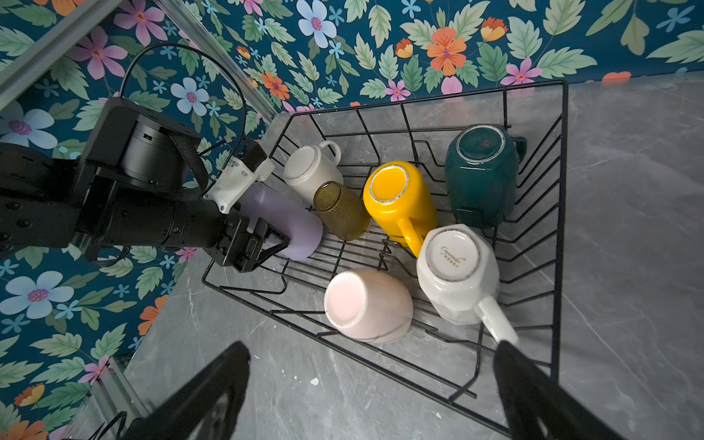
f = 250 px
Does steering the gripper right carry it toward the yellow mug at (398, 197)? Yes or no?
Yes.
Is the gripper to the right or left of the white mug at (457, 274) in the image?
left
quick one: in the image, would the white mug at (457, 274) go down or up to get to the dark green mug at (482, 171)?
up
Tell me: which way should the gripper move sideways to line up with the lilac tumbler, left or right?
left
